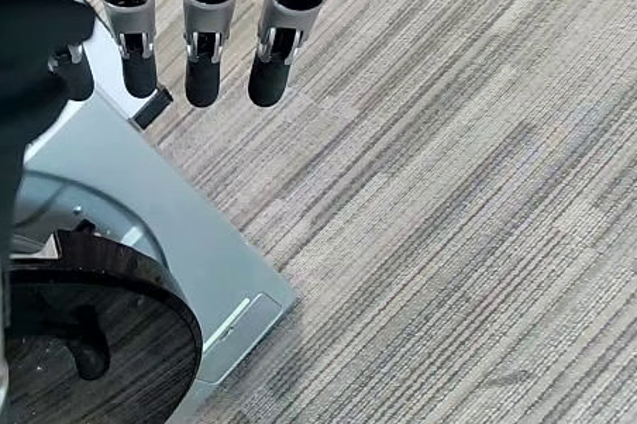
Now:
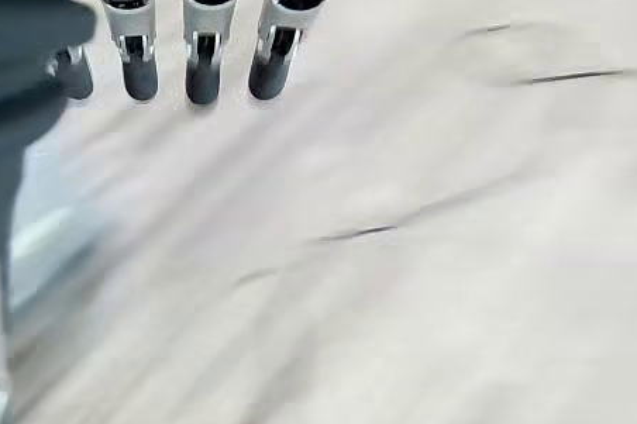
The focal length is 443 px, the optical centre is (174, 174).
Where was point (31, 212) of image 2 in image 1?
hidden
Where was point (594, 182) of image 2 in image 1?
out of view
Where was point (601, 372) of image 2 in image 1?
out of view
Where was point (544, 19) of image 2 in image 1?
out of view
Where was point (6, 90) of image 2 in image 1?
on the gripper
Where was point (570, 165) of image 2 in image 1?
out of view
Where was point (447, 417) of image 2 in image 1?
out of view
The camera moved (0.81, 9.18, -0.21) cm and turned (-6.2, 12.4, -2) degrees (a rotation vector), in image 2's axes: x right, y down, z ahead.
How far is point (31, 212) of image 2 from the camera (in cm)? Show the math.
Match in image 1: hidden, so can't triangulate
Estimated depth: about 49.2 cm
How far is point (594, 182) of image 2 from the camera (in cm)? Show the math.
Match in image 1: out of view, so can't triangulate
Estimated depth: about 53.3 cm
